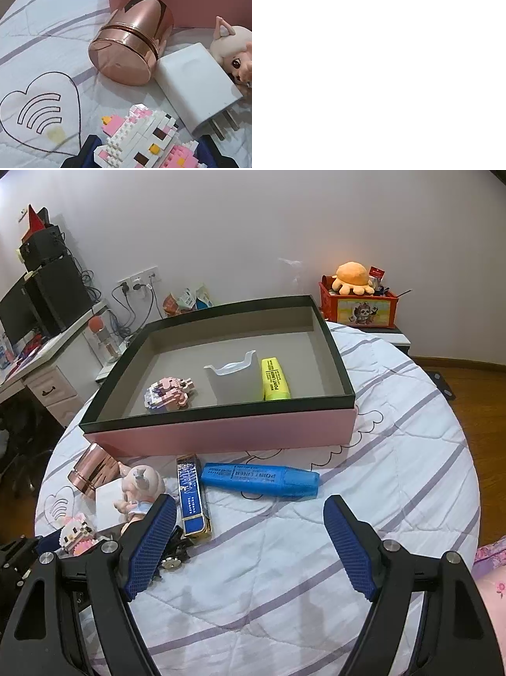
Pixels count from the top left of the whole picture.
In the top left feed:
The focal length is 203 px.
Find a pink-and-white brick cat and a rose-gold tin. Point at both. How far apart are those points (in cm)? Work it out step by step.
Pink-and-white brick cat: at (149, 150), depth: about 9.5 cm
Rose-gold tin: at (133, 41), depth: about 11.5 cm
Difference across the image: about 5.7 cm
Depth difference = 11.5 - 9.5 = 2.0 cm
Straight-line distance = sqrt(difference across the image^2 + depth difference^2) = sqrt(5.7^2 + 2.0^2) = 6.0 cm
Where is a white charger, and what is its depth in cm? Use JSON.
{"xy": [195, 84], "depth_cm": 12.2}
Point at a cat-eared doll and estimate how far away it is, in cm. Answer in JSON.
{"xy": [248, 68], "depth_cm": 11.2}
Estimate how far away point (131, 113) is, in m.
0.12
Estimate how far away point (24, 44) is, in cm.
15.8
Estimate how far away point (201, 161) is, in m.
0.11
